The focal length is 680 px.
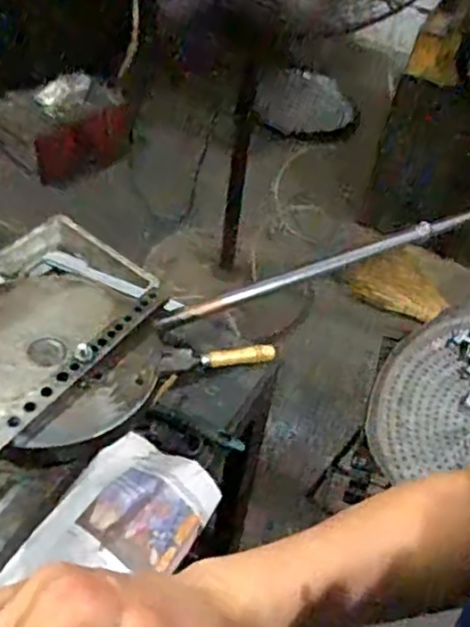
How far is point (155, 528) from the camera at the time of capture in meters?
0.613

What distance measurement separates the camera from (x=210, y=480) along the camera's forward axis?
2.186 ft

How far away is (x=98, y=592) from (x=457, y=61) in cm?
161.6

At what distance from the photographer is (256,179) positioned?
6.933 feet

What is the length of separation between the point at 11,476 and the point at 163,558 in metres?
0.162

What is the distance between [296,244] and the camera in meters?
2.167

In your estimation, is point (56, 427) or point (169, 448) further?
point (169, 448)

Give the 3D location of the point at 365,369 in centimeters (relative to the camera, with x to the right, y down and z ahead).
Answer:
(31.4, 13.7, 163.7)

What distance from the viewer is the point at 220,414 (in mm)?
711

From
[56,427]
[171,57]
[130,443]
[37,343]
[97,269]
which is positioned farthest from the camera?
[171,57]

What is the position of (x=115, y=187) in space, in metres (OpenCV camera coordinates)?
(-0.350, -0.366, 2.035)

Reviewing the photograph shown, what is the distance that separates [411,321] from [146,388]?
142.9 cm

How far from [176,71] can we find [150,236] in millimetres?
588

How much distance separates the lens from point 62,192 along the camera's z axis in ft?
6.738

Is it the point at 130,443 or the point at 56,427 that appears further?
the point at 130,443

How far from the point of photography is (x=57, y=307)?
623 mm

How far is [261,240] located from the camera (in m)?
2.181

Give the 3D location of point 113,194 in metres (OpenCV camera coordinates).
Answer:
(-0.355, -0.346, 2.034)

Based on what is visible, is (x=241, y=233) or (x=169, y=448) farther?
(x=241, y=233)

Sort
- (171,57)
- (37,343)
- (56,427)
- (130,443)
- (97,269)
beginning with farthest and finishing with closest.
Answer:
1. (171,57)
2. (97,269)
3. (130,443)
4. (37,343)
5. (56,427)

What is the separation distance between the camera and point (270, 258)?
7.174ft

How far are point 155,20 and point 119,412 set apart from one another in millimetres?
1854

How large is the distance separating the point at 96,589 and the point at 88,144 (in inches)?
74.39
